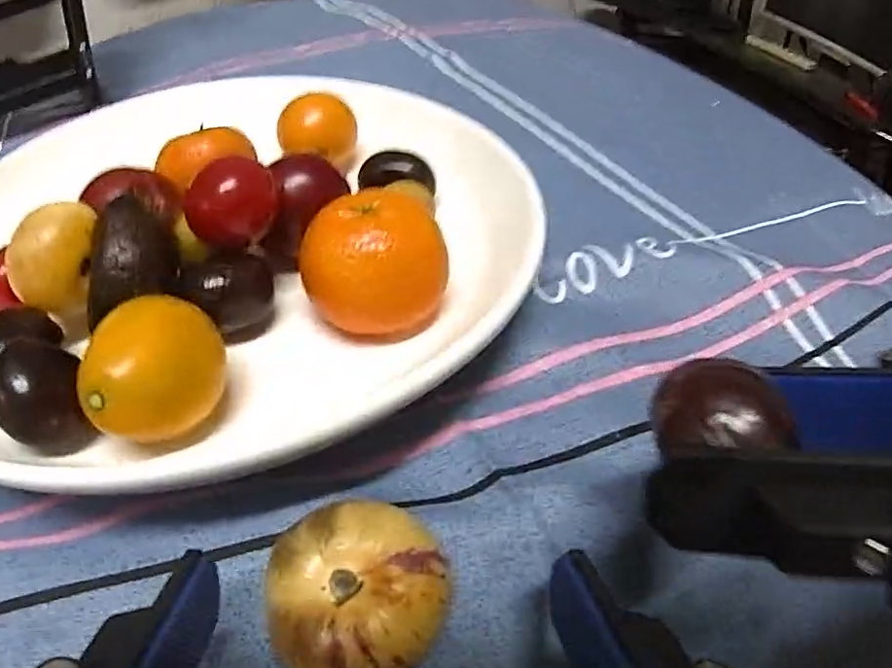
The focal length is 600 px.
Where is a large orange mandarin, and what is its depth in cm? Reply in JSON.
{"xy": [375, 263], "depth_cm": 16.3}
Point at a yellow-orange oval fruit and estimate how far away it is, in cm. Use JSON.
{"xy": [152, 367], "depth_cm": 13.5}
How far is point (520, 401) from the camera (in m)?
0.174
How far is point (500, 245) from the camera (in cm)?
19.5
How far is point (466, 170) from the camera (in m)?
0.235
